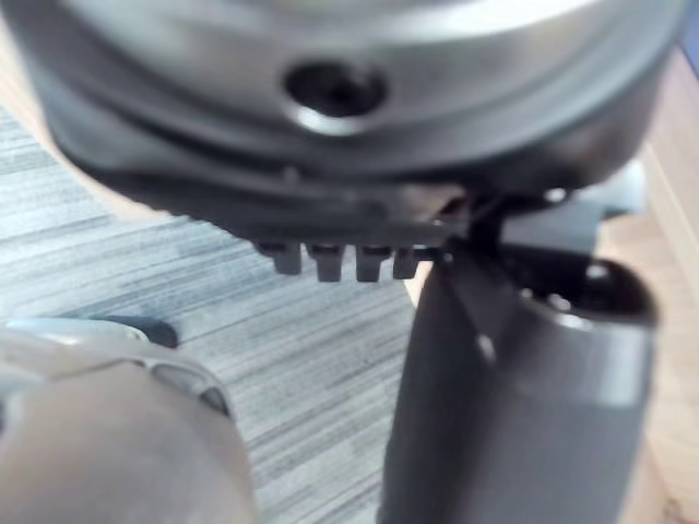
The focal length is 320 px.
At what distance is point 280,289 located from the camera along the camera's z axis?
0.572m

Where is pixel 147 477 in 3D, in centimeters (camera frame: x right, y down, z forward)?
(-8.2, 7.5, 12.5)

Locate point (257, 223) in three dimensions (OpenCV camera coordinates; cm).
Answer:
(-2.0, -1.1, 6.1)

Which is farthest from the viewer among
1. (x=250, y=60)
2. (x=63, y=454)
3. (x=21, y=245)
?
(x=21, y=245)

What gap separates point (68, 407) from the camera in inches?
5.24

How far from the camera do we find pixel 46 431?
0.114 metres

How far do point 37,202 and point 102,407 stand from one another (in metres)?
0.527

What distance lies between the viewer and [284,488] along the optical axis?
0.536 metres

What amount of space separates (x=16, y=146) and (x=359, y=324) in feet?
1.985

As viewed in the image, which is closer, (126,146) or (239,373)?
(126,146)

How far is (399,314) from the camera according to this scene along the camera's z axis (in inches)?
25.21

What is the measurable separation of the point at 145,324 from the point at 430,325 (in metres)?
0.558

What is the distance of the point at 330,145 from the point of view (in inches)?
1.76

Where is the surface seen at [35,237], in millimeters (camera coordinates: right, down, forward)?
(-478, -67, 472)

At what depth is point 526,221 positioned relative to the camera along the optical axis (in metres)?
0.051

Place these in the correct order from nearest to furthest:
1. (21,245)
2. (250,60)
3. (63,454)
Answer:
(250,60) → (63,454) → (21,245)

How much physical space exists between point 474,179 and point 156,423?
179mm

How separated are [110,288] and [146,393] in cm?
41.3

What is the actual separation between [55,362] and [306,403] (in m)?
0.420

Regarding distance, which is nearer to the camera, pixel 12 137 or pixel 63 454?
pixel 63 454

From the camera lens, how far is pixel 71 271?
481 mm

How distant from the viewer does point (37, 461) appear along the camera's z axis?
101mm

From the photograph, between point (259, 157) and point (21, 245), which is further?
point (21, 245)
